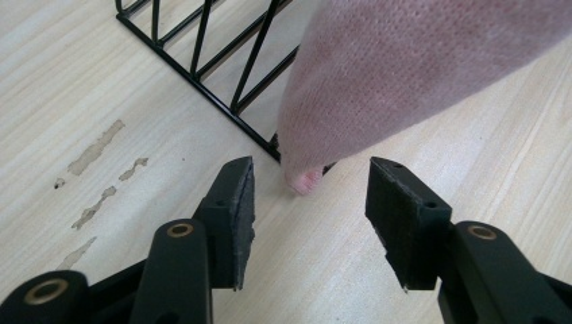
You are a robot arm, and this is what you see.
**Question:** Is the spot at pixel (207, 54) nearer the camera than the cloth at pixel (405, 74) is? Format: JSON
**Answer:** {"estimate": false}

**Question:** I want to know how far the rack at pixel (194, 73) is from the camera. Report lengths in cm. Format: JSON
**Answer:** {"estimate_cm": 17.7}

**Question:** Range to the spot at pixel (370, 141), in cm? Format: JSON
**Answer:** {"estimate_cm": 9.7}

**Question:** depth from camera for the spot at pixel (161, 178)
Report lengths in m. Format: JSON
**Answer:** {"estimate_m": 0.167}

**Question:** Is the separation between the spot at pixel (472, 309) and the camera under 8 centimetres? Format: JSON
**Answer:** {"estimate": true}

